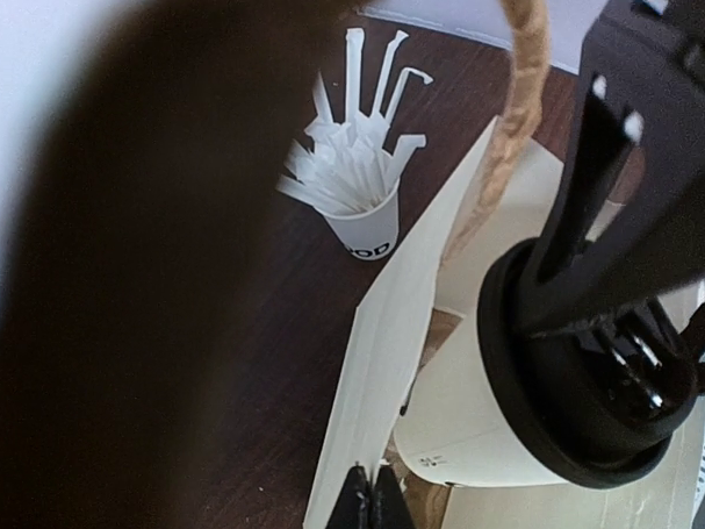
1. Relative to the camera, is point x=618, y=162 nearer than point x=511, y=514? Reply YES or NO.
YES
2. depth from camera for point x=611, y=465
0.083 m
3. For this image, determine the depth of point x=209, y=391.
0.412 m
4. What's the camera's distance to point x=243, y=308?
0.451 m
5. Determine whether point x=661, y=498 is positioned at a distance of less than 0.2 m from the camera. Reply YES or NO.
NO
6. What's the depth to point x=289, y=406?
0.388 m
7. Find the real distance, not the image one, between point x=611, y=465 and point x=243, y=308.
0.420 m
